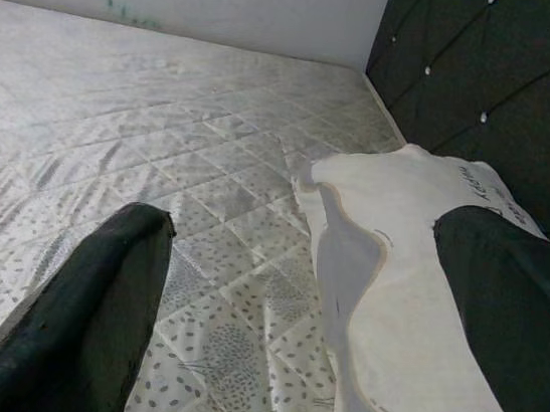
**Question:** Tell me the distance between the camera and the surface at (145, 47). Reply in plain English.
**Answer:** Roughly 45.6 inches.

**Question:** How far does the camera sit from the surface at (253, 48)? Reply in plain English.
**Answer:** Depth: 52.5 inches.

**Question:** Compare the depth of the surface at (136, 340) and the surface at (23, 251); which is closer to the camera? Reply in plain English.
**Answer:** The surface at (136, 340), it seems.

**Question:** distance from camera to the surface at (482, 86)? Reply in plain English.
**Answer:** Roughly 29.5 inches from the viewpoint.

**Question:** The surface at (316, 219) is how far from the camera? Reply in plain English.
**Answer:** That's 23.3 inches.

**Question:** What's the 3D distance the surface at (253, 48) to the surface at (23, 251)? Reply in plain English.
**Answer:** Roughly 40.3 inches in a straight line.

